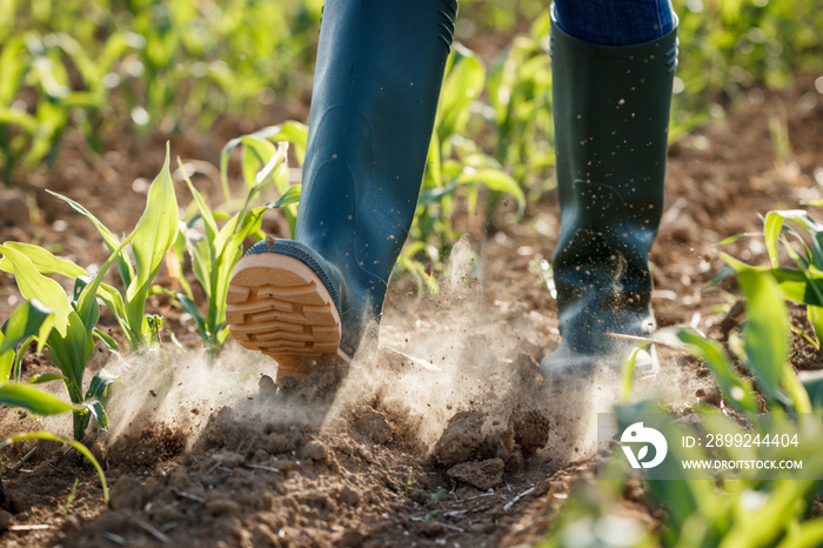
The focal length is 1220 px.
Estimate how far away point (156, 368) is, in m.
1.240
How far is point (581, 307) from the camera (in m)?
1.371
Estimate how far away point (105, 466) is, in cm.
116.9
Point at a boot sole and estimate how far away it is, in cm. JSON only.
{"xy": [283, 313], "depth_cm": 112.4}
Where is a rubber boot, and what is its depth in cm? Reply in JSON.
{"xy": [606, 193], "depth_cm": 133.7}
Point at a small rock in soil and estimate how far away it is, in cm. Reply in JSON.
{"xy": [480, 473], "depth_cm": 116.1}
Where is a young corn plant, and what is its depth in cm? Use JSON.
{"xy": [454, 169], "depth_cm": 167.2}
